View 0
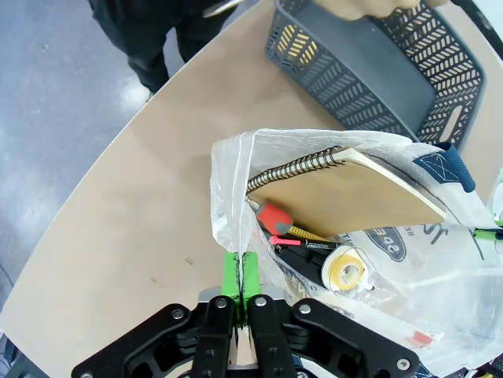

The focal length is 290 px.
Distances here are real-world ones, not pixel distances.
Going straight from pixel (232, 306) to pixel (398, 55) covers 50 cm.
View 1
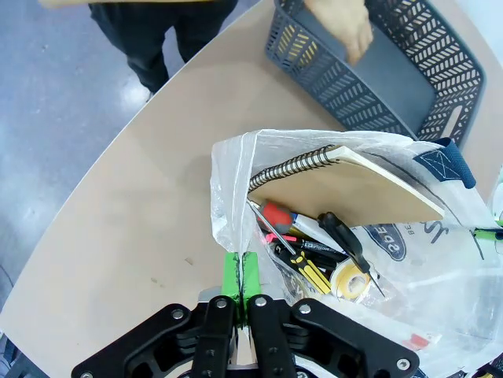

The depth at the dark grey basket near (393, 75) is 42 cm.
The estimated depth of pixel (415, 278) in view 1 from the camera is 32 cm.
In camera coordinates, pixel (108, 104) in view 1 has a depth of 119 cm.
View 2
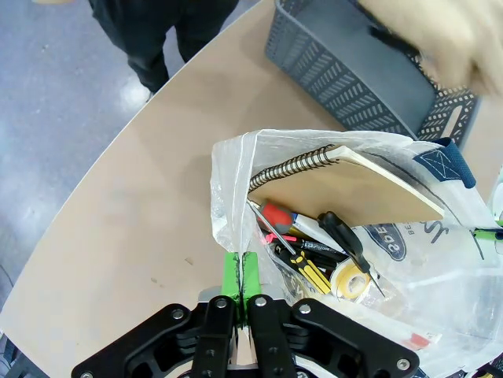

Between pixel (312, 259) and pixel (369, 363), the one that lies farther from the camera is pixel (312, 259).
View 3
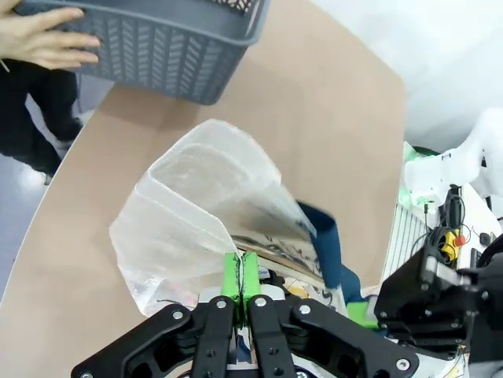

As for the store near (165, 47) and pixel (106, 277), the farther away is pixel (106, 277).
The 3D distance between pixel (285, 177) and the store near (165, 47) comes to 29 cm.
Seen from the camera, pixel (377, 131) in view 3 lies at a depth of 61 cm.
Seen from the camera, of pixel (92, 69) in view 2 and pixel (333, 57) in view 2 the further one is pixel (92, 69) in view 2.
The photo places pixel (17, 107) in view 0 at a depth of 112 cm.
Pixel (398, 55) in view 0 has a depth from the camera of 42 cm.
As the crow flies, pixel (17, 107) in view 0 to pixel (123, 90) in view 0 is 67 cm.
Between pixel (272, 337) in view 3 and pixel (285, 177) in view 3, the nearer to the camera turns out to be pixel (272, 337) in view 3.
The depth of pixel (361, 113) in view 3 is 60 cm.
